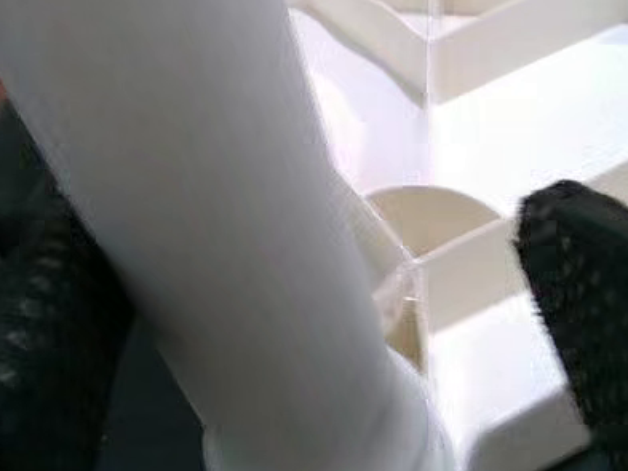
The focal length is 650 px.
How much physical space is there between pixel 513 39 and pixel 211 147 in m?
0.253

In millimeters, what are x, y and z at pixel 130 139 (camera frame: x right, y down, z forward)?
(-18, -9, 63)

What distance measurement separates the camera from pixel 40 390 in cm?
6.1

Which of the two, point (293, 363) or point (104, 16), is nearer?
point (104, 16)

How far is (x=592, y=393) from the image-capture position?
0.083 metres

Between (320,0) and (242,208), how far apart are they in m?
0.333

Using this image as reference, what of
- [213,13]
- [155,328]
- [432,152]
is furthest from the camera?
[432,152]

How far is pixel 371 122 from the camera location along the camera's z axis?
0.280 meters

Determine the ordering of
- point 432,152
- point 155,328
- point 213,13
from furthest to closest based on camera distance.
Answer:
point 432,152
point 155,328
point 213,13

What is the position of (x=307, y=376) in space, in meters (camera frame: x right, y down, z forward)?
(-0.001, 0.020, 0.093)

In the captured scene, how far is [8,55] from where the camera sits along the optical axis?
2.41 inches

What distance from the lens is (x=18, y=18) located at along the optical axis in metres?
0.060

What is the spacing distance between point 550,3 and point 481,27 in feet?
0.118

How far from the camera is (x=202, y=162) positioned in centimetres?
6.5

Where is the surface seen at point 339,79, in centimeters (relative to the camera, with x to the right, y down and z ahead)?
(1.2, -7.8, 31.9)

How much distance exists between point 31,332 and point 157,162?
21 mm

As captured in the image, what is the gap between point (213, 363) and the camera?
0.086 meters

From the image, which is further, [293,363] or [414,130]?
[414,130]

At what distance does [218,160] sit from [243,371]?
0.110 ft

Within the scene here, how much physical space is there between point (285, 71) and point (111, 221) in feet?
0.084

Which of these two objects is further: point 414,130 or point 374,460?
point 414,130

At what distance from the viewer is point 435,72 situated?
276mm

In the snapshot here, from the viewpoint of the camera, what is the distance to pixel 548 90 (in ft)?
0.874
